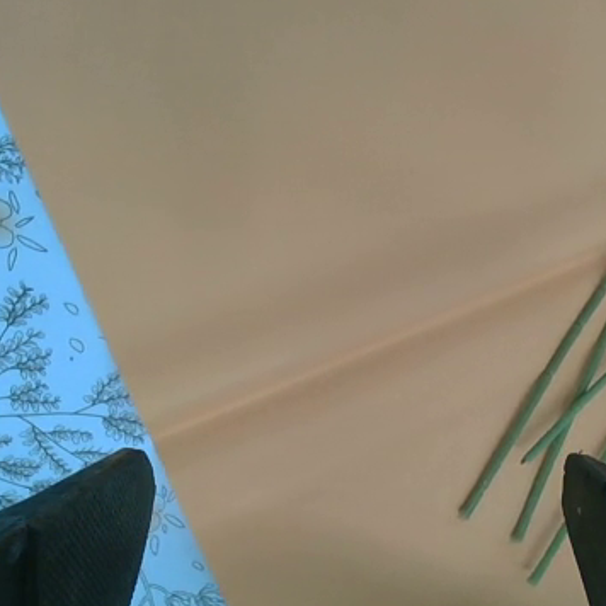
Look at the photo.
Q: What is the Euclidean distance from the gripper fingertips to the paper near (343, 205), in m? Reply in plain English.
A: Distance from the claw tips to the paper near (343, 205) is estimated at 0.174m.
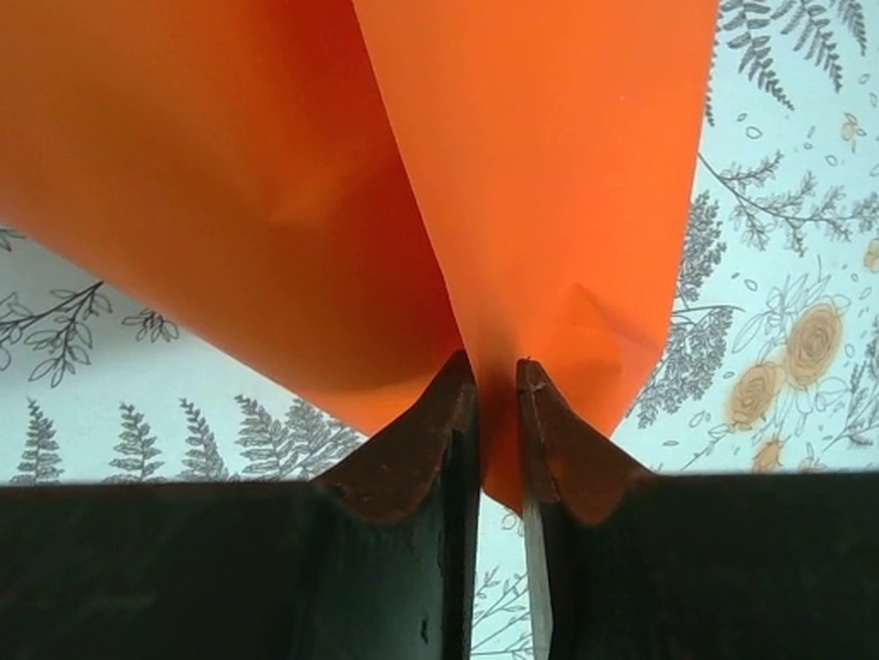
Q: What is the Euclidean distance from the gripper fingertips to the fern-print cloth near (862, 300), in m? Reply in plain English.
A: Distance from the claw tips to the fern-print cloth near (862, 300) is estimated at 0.236m.
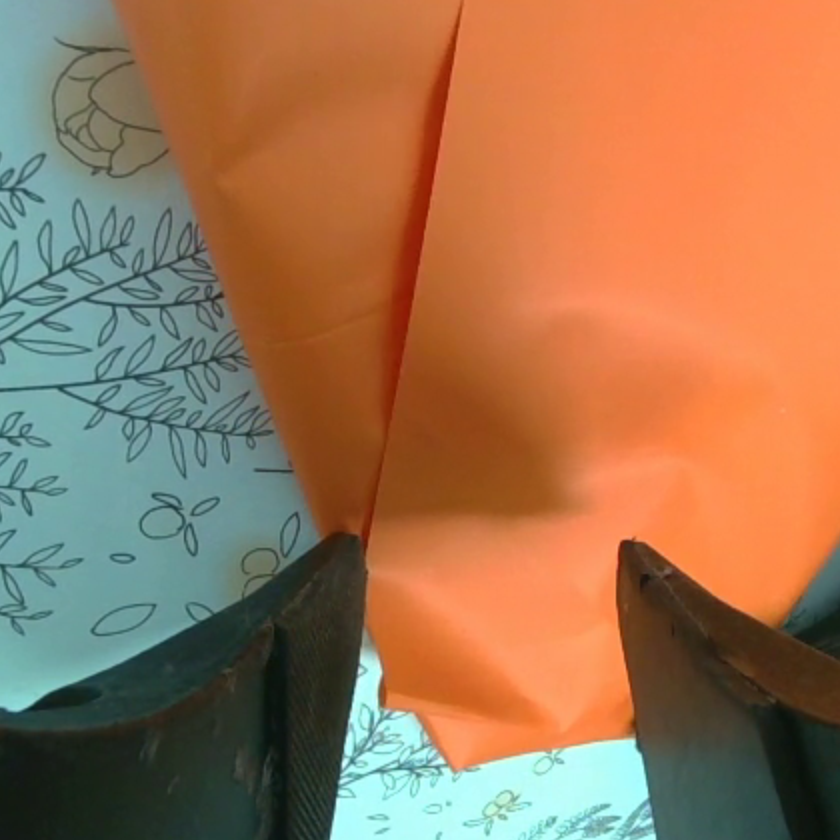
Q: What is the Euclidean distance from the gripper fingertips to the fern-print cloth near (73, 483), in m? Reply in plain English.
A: Distance from the claw tips to the fern-print cloth near (73, 483) is estimated at 0.072m.
